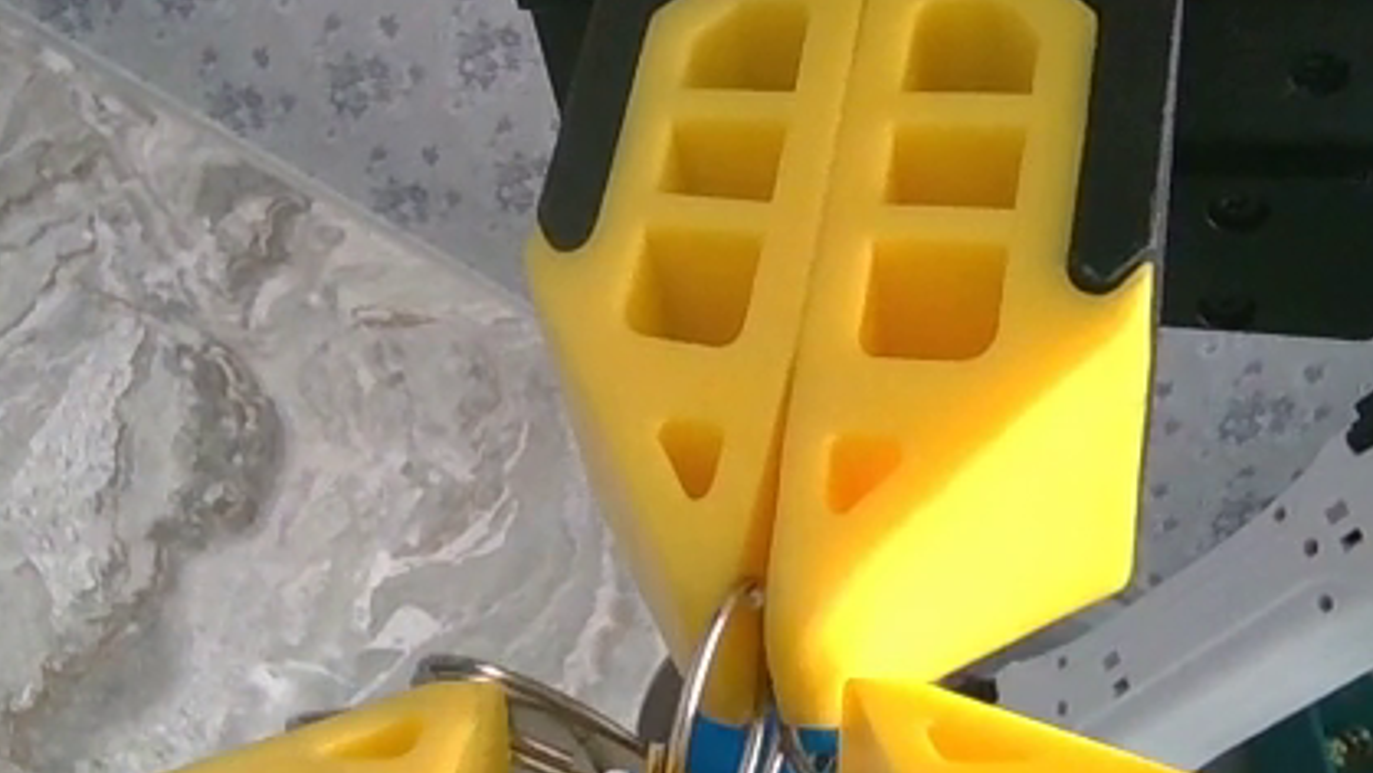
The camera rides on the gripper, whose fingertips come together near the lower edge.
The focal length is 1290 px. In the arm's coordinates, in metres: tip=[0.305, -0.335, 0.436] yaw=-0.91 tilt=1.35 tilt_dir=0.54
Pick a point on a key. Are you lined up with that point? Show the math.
Key: pixel (738, 758)
Where the gripper would land, going straight down: (673, 750)
Offset right in the image ≈ 0.009 m
Offset up in the image ≈ 0.004 m
Image right, in the arm's axes = (cos(yaw), sin(yaw)) = (cos(-0.91), sin(-0.91)) = (0.614, -0.790)
Image up, in the arm's axes = (-sin(yaw), cos(yaw)) = (0.790, 0.614)
Move = offset right × image right + offset up × image up = 0.009 × (0.614, -0.790) + 0.004 × (0.790, 0.614) = (0.009, -0.005) m
Target = tip + move = (0.305, -0.335) + (0.009, -0.005) = (0.314, -0.340) m
Distance to move = √(0.009² + (-0.005)²) = 0.010 m
Lined up (within 0.02 m)? 0.010 < 0.02, so yes
